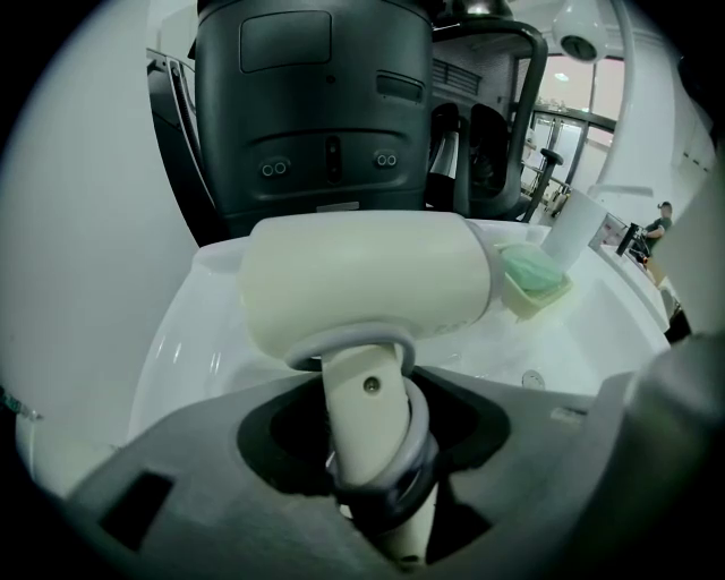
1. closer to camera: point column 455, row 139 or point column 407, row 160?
Comparing how far point column 455, row 139 and point column 407, row 160 are from the camera, the nearer is point column 407, row 160.
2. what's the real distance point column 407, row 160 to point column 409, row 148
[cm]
Measured point to point, point column 407, row 160 and point column 409, row 148 are 2.8 centimetres apart.
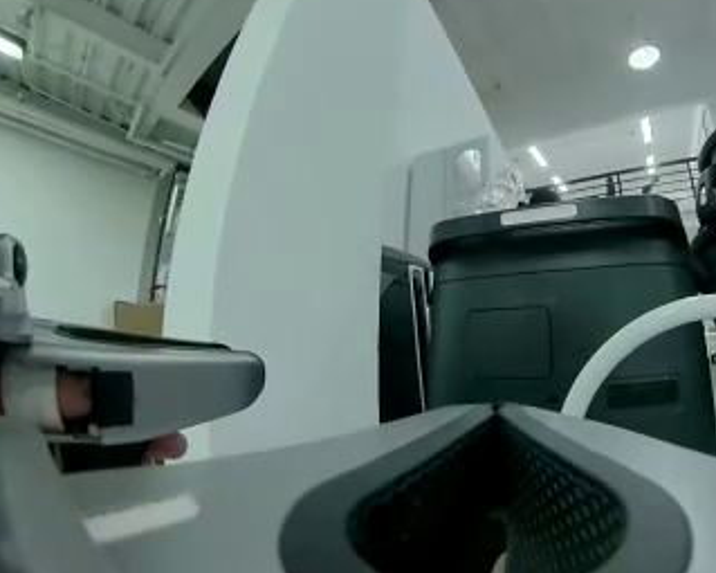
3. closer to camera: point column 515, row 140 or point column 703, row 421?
Comparing how far point column 515, row 140 and point column 703, row 421 are from the camera, the nearer is point column 703, row 421.
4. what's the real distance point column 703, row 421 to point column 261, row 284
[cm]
Measured point to point, point column 703, row 421 and point column 261, row 284 are 67.6 centimetres apart.
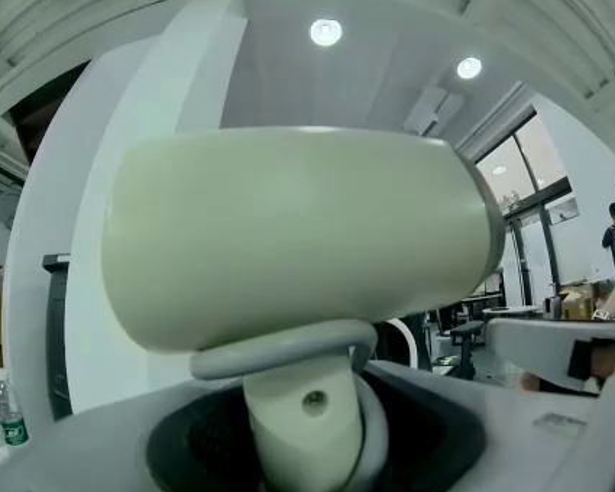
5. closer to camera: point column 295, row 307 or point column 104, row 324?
Comparing how far point column 295, row 307 and point column 104, row 324 are from the camera, the nearer is point column 295, row 307.
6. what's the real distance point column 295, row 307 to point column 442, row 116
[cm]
Measured point to point, point column 295, row 307 and point column 442, row 116 are 665.9 centimetres apart.
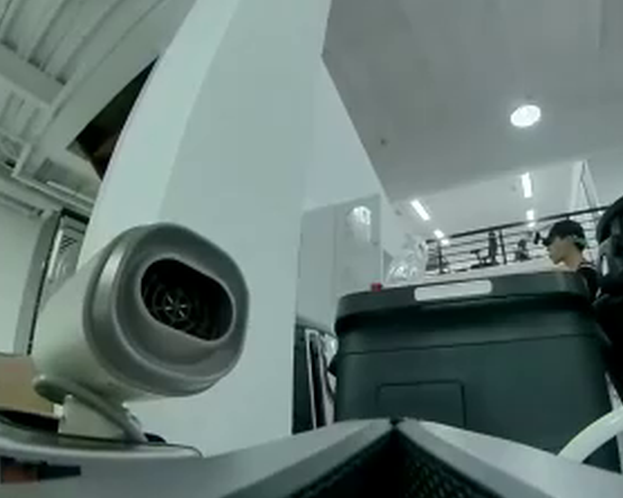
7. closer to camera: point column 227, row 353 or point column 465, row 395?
Comparing how far point column 227, row 353 and point column 465, row 395 are from the camera, the nearer is point column 227, row 353.
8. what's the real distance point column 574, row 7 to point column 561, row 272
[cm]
Measured point to point, point column 574, row 7 and point column 561, row 272 are 537.0 centimetres apart.
